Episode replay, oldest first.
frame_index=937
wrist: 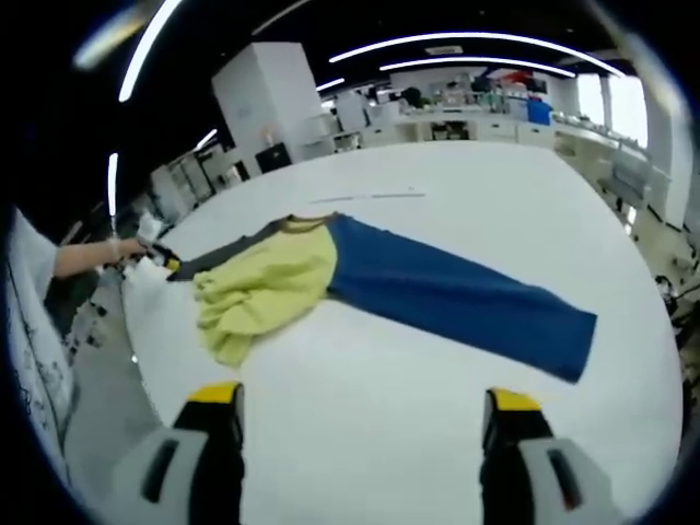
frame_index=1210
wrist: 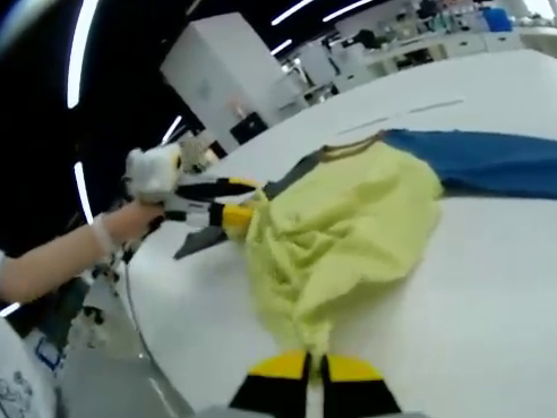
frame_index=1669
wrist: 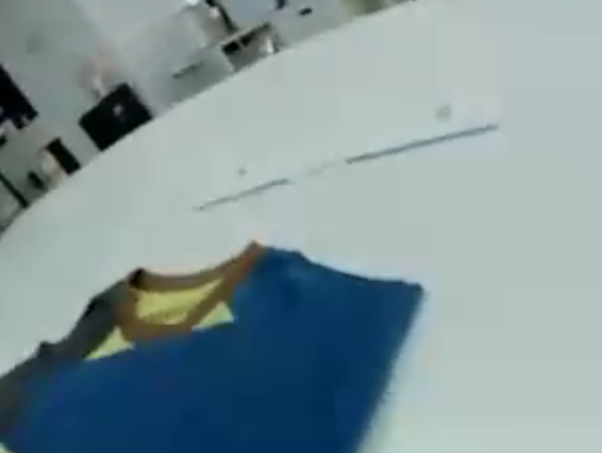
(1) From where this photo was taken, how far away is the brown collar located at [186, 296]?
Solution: ~30.0 centimetres
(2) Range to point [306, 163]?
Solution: ~38.3 centimetres
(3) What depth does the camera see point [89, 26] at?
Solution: ~224.9 centimetres
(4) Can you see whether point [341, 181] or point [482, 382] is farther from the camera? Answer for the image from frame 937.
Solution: point [341, 181]
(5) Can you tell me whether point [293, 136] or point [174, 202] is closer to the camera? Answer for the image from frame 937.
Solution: point [293, 136]
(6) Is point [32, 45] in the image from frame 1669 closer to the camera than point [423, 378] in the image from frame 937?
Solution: no
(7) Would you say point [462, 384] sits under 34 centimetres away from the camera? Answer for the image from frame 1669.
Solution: yes
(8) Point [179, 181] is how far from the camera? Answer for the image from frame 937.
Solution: ~378.7 centimetres
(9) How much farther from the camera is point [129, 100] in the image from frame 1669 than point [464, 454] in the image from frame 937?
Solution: 226.1 centimetres
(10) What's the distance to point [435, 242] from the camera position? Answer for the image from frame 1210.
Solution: ~15.9 centimetres
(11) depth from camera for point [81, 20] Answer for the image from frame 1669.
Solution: ~223.3 centimetres
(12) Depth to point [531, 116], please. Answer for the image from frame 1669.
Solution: ~27.2 centimetres
